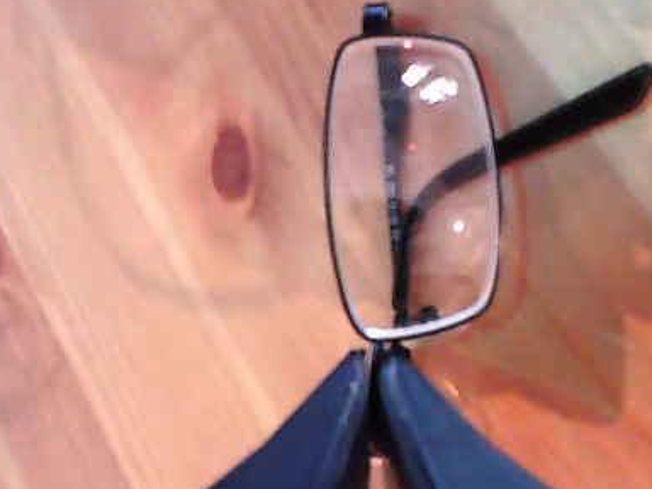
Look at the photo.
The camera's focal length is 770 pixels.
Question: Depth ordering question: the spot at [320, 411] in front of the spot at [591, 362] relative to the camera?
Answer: Yep

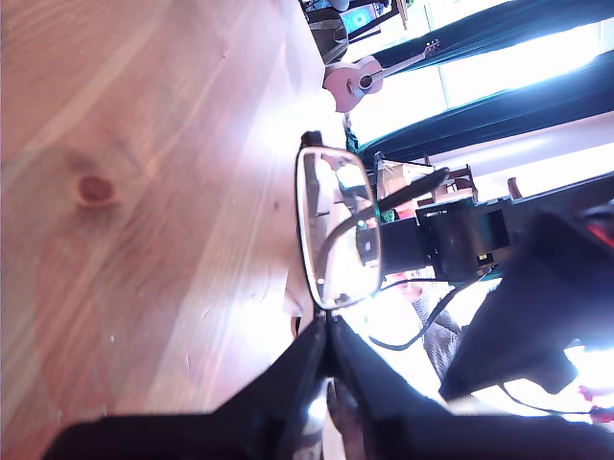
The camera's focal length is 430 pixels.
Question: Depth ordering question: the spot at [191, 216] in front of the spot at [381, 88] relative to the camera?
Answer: Yep

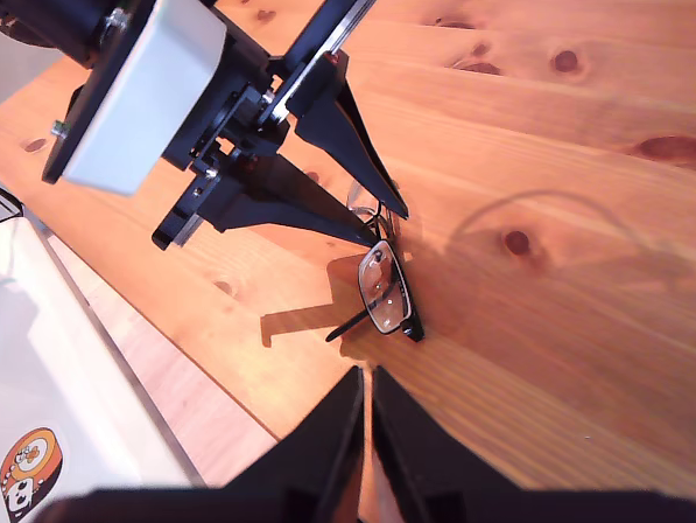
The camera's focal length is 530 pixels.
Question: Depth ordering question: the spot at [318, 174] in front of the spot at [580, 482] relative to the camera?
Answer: Nope

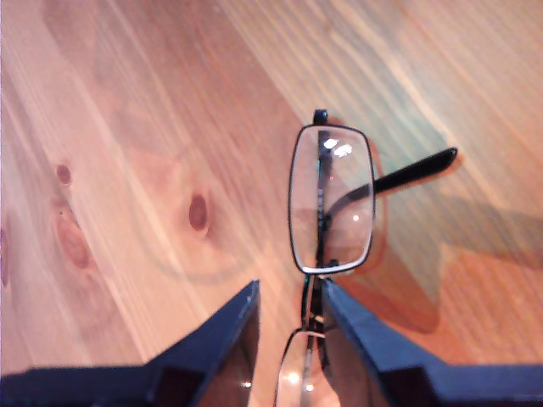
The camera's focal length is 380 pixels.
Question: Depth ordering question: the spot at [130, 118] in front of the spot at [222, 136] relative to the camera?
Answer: Nope

